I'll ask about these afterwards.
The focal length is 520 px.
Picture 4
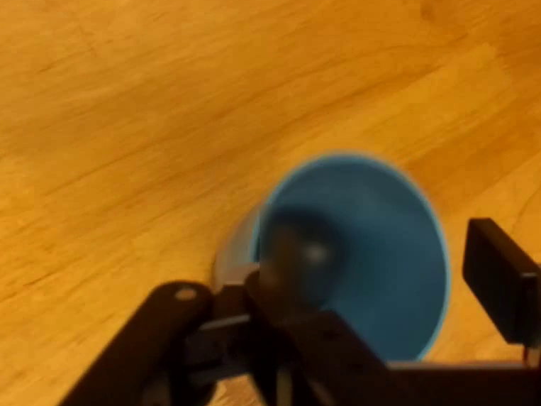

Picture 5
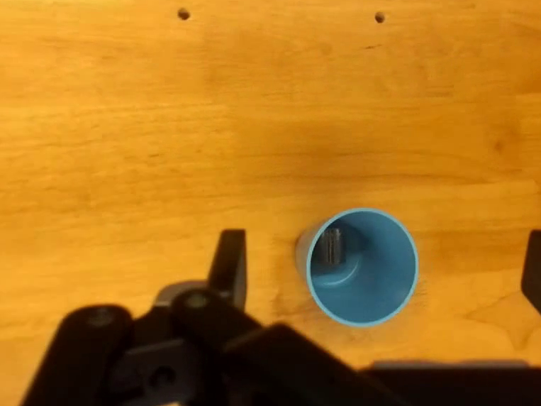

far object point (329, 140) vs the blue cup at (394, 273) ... point (329, 140)
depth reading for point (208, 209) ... 399mm
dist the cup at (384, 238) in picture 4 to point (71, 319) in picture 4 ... 129mm
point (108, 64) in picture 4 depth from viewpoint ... 231mm
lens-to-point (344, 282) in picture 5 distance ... 404mm
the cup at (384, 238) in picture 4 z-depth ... 196mm
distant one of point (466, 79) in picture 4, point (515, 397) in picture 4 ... point (466, 79) in picture 4
